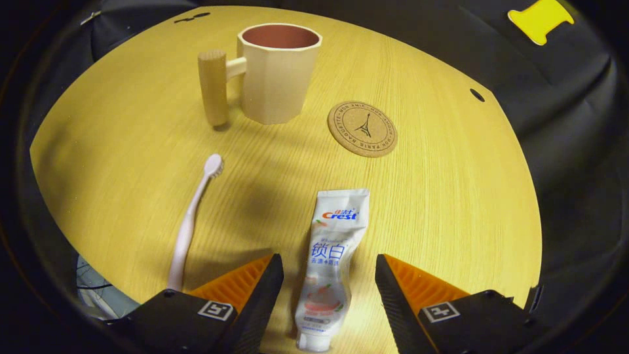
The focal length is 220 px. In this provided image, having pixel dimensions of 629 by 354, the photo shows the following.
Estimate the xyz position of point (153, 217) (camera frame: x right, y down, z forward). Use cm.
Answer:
(-15.5, 4.6, 15.5)

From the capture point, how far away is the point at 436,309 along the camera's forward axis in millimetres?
62

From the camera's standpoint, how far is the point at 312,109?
0.828ft

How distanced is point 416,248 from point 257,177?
0.588 feet

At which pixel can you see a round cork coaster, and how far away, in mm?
(363, 128), 251 mm

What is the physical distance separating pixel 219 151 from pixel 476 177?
35.2 centimetres

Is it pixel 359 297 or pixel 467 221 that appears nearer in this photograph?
pixel 359 297

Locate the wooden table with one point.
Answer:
(120, 122)

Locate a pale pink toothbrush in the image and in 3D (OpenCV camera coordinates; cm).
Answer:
[191,221], at (-10.6, 4.4, 15.6)

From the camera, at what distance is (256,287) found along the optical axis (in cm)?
10.0

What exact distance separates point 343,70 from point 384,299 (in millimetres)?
360

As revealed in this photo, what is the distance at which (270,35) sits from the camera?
0.174m

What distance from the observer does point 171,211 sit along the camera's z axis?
163mm

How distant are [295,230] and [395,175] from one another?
131mm

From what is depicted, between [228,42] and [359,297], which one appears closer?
[359,297]

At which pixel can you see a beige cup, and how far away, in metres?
(279,73), 0.159 metres

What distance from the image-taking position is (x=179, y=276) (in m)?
0.132

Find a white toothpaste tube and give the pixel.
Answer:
(329, 260)

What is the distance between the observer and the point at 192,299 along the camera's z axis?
70mm

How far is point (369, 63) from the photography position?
349 mm

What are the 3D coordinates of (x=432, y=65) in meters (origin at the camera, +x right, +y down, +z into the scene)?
(0.322, -0.346, 0.431)

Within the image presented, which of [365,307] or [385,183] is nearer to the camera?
[365,307]
